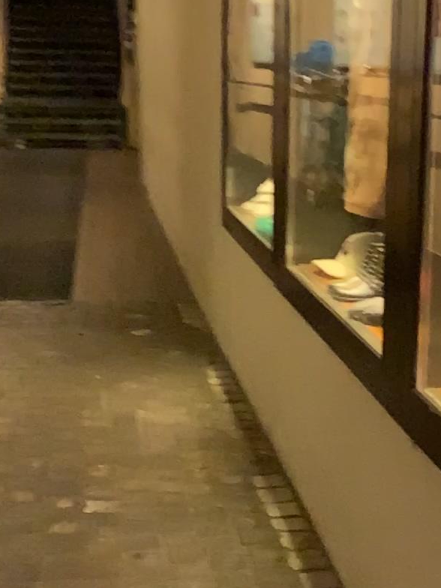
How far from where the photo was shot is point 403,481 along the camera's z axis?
7.12ft

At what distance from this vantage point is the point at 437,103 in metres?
2.10

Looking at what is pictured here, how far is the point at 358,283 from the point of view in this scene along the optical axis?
2480 millimetres

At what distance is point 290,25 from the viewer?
347 cm

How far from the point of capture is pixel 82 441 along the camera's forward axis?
3.85 meters

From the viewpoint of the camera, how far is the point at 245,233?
398 centimetres

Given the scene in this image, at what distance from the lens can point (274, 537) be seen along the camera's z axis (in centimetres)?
312
